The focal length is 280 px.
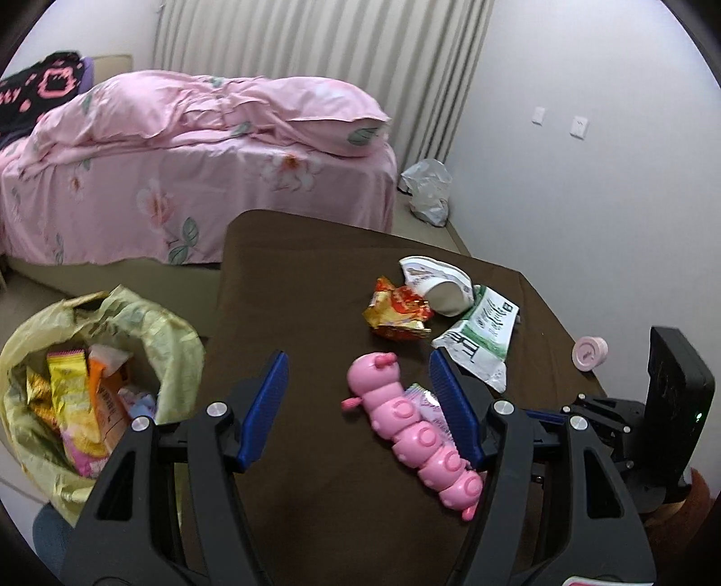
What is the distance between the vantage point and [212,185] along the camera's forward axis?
17.33 inches

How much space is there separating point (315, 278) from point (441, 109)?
217.5cm

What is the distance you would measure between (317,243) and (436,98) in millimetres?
2094

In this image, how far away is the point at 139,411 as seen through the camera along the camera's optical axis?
19.6cm

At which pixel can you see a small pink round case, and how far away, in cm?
[589,354], 30.4 cm

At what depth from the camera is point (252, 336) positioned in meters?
0.21

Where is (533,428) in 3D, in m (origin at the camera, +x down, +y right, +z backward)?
(0.042, 0.053, -0.062)

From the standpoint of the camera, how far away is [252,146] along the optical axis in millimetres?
422

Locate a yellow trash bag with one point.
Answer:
[90, 383]

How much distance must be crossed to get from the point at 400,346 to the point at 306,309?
0.309 feet

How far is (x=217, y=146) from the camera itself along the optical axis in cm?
40.8

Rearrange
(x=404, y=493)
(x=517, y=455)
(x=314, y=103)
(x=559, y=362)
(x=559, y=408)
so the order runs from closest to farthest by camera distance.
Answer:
1. (x=517, y=455)
2. (x=404, y=493)
3. (x=559, y=408)
4. (x=559, y=362)
5. (x=314, y=103)

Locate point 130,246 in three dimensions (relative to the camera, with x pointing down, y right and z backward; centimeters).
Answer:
(-10.0, -55.2, -50.1)

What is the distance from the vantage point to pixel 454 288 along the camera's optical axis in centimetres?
28.4

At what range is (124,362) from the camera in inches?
7.88

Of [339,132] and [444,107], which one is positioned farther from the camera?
[444,107]

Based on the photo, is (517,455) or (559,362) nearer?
(517,455)

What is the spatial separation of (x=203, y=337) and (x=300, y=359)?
2.107 feet

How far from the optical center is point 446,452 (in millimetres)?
153

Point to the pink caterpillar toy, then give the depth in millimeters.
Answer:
(415, 424), 167 millimeters

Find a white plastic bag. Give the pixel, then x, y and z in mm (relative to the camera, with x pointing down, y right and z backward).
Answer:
(428, 189), at (-623, 456, -1655)
